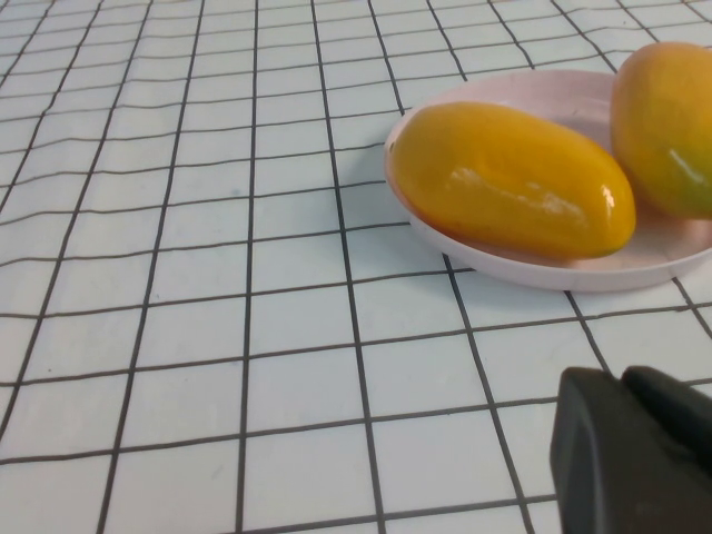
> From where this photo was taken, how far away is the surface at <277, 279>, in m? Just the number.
0.321
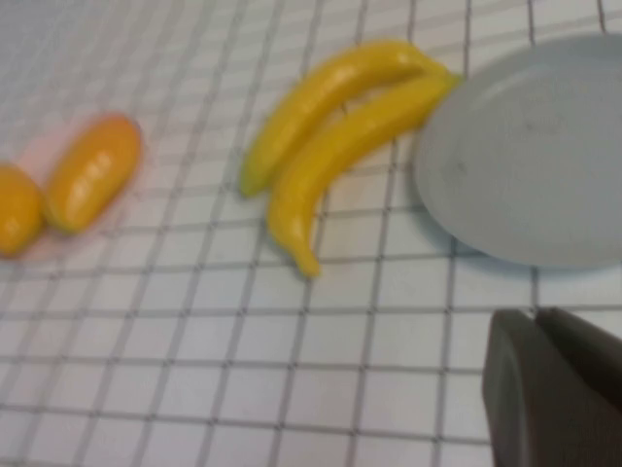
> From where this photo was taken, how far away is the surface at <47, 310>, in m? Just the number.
0.509
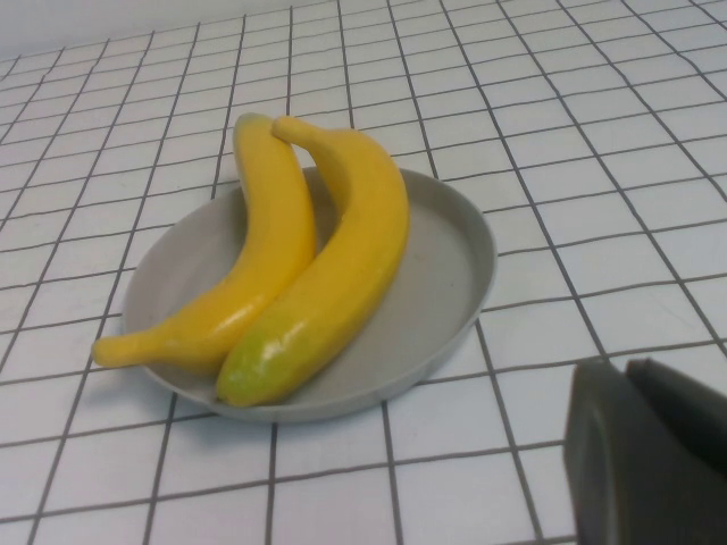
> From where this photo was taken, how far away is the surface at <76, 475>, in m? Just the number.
0.301
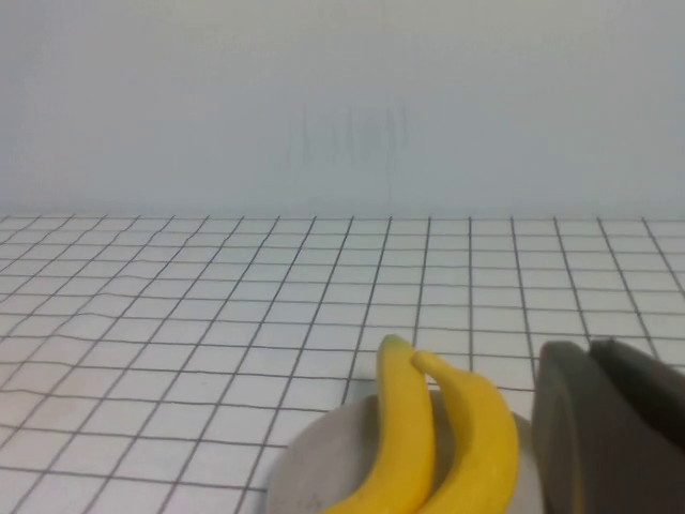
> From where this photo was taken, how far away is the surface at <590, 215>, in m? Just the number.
0.781
